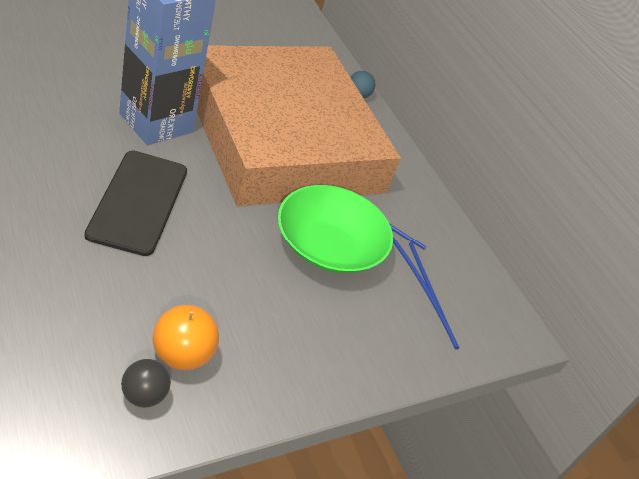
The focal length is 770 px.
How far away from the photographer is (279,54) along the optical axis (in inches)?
40.80

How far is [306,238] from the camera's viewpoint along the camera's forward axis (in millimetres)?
891

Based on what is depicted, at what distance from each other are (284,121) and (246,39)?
0.277 m

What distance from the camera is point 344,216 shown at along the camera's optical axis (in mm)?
923

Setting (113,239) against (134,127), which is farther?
(134,127)

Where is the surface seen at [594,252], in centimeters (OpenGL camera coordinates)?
(40.5, -2.0, -111.5)

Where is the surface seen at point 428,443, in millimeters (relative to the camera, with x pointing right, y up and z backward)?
(228, -426, -1589)

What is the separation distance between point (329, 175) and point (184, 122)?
19.4 cm

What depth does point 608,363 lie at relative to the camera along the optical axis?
111.9 cm

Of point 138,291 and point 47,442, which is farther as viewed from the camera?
point 138,291

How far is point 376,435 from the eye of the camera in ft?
5.713

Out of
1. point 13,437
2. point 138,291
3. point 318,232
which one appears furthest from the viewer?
point 318,232

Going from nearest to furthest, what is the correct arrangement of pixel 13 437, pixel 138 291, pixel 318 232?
pixel 13 437, pixel 138 291, pixel 318 232

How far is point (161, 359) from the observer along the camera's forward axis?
71.2 centimetres

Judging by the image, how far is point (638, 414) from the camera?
1.979 meters

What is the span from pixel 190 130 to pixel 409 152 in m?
0.304

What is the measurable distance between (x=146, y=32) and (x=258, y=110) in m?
0.162

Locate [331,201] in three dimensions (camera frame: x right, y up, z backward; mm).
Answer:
(15, 46, -923)

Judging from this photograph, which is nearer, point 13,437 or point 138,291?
point 13,437

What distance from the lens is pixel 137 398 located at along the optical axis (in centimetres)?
67.0

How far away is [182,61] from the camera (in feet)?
2.878

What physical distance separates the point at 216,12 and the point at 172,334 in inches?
25.84

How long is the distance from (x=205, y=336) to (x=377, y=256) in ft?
0.822
